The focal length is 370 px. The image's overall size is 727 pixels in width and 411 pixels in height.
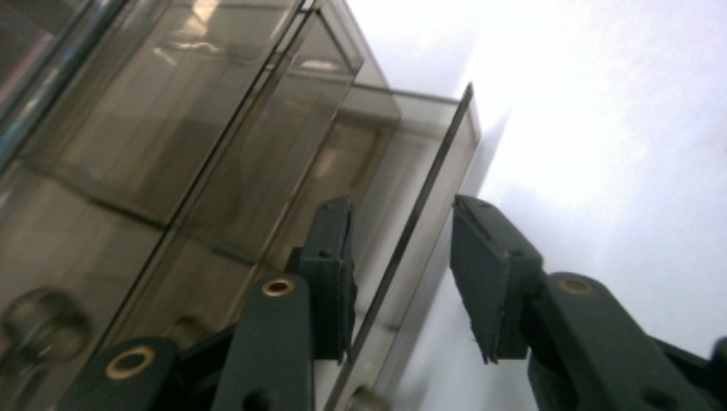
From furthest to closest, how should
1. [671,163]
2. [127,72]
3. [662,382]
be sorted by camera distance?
[671,163] → [127,72] → [662,382]

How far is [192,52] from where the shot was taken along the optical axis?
0.08 meters

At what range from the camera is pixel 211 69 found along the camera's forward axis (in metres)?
0.08

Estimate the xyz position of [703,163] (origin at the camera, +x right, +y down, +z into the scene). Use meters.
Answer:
(0.105, -0.013, 0.115)

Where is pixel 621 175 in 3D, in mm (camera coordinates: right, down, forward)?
(85, -10, 122)

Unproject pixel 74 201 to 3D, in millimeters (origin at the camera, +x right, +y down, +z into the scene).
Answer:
(-54, -1, 69)

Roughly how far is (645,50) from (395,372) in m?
0.15

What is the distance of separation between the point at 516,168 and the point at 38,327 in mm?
138

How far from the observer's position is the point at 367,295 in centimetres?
13.6

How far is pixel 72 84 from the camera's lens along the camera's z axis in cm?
6.4

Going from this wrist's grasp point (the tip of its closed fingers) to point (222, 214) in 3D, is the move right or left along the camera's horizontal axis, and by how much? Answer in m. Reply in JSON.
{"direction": "left", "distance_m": 0.045}

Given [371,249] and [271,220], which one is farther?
[371,249]

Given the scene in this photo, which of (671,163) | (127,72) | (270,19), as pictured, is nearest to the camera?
(127,72)

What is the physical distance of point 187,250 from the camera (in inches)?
3.51

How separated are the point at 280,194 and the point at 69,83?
55 mm

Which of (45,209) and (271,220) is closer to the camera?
(45,209)

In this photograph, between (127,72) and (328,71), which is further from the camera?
(328,71)

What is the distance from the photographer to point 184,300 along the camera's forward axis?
91 mm

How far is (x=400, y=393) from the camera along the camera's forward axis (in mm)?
122

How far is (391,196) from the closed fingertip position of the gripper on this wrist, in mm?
38

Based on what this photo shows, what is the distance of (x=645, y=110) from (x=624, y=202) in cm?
3.5

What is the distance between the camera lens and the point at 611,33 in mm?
142

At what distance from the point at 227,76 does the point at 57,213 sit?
1.74 inches

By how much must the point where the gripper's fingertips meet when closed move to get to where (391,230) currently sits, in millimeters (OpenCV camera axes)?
(1, 2, 30)

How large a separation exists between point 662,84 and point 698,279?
68mm

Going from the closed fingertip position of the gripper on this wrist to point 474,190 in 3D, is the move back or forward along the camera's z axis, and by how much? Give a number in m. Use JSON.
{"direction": "forward", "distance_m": 0.025}

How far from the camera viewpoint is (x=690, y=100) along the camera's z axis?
0.12 m
